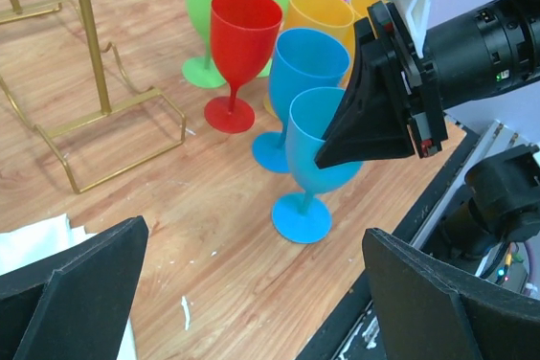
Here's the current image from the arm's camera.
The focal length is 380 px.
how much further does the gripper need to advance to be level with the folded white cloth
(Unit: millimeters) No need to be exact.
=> 86
